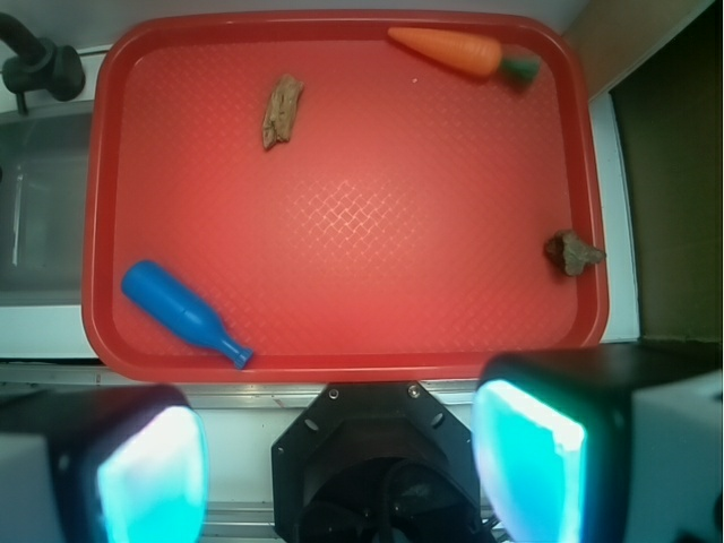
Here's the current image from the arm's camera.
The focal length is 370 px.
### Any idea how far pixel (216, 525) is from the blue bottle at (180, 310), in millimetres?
~168 mm

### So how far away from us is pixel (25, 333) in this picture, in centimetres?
~28.8 cm

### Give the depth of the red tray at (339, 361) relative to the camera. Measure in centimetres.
~28.3 cm

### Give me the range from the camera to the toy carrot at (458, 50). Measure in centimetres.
~30.1 cm

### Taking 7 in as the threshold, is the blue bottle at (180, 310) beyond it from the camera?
Yes

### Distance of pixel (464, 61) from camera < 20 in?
Yes

